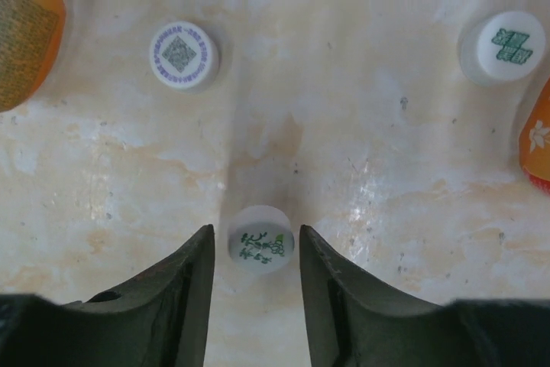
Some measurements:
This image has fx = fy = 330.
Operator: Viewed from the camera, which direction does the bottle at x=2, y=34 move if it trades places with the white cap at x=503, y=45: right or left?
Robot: Right.
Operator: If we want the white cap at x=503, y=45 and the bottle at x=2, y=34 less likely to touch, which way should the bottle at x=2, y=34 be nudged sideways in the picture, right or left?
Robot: Left.
